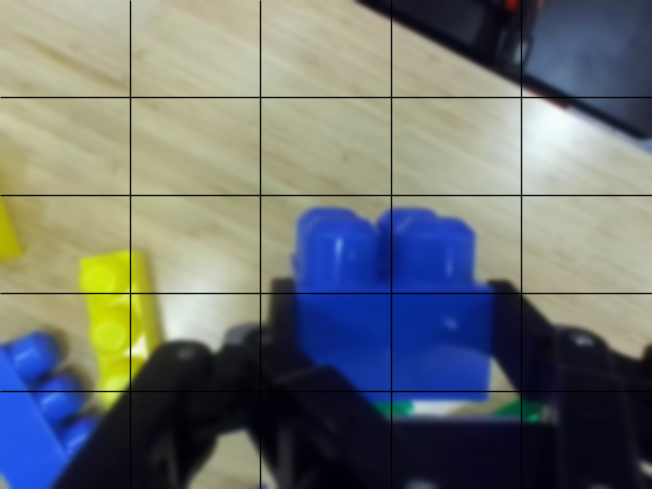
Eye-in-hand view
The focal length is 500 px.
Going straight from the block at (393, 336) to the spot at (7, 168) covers 30.4 cm.
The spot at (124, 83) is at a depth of 34.2 cm.
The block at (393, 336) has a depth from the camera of 15.2 cm.
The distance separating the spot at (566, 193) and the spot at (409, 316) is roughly 29.1 cm.
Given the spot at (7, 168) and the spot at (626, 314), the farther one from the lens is the spot at (626, 314).
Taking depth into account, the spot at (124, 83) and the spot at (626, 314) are 40.8 cm apart.
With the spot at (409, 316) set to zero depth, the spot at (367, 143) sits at 21.4 cm.
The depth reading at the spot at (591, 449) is 7.9 cm.
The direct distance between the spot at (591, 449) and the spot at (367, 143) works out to 30.5 cm.
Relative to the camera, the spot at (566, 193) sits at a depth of 38.8 cm.
